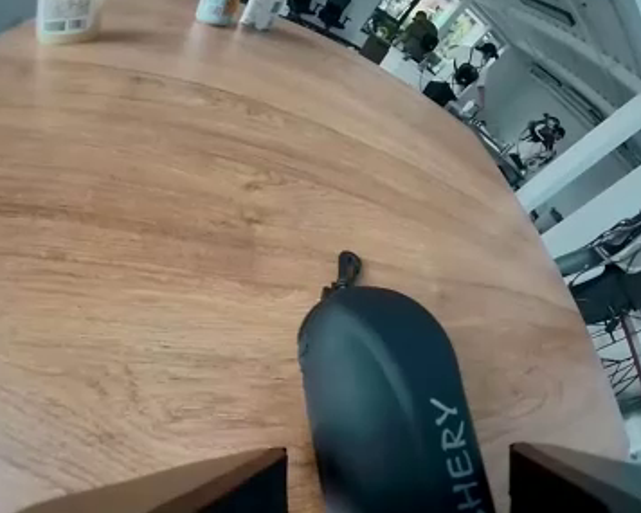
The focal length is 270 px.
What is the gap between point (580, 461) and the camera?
46 mm

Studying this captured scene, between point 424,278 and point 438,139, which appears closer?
point 424,278

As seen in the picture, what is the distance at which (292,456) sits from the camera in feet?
0.33

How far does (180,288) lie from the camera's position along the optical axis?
0.432 ft

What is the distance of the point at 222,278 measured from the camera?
0.14m

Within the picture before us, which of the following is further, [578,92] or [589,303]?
[578,92]

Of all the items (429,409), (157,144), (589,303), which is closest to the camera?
(429,409)

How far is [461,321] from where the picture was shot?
19.9cm

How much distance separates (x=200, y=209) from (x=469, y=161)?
54.0 centimetres

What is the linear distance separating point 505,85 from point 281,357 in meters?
6.64

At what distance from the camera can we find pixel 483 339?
0.20m

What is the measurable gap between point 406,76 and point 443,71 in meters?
0.51

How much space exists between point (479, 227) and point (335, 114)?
236 mm

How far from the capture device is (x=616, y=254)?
0.81 m

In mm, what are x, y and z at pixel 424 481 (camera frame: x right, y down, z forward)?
(32, 78, 70)

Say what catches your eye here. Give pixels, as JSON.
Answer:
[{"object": "black oval glasses case", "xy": [395, 472]}]

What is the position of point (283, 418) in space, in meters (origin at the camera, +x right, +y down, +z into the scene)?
(-0.019, 0.071, 0.110)

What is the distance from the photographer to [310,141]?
0.26 m
